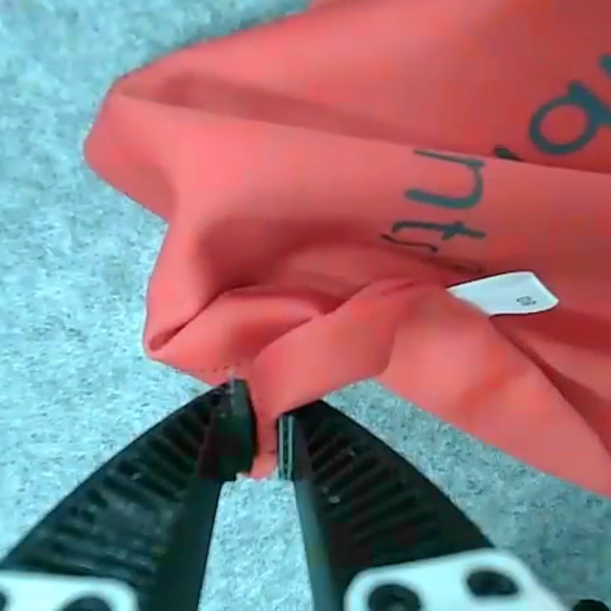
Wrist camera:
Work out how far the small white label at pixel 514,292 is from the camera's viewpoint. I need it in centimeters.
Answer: About 13.2 cm
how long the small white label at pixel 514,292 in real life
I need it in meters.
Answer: About 0.019 m
